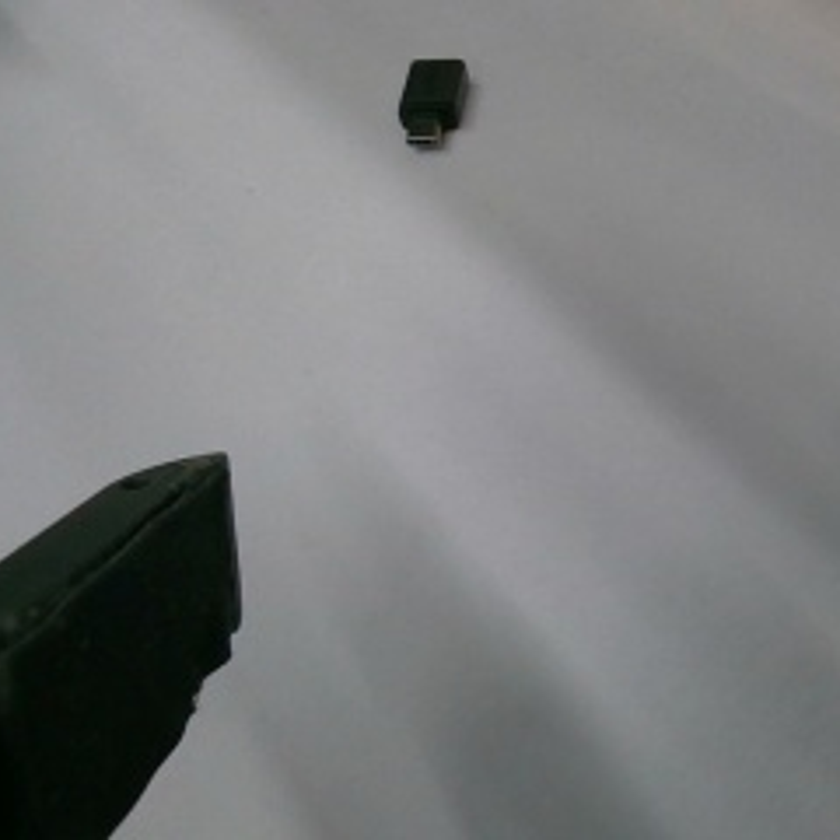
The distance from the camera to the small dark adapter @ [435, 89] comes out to 0.19 m.
